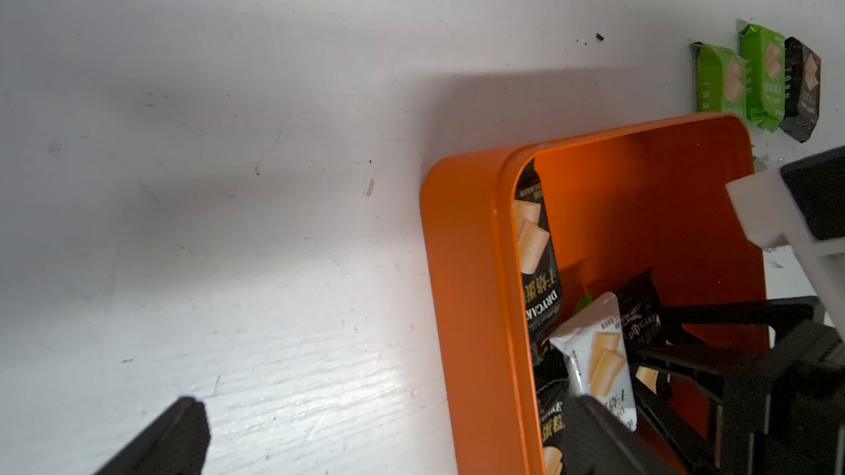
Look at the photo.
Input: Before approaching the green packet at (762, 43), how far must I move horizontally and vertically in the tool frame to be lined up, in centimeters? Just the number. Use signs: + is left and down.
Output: (-30.9, -4.6)
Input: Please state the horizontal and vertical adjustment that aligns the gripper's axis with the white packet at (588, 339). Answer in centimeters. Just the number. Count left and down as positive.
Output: (-10.0, 6.1)
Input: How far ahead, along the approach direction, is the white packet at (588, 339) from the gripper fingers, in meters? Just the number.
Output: 0.079
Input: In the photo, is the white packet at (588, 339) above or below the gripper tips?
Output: above
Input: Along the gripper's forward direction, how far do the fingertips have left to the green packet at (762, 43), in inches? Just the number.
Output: 10.8
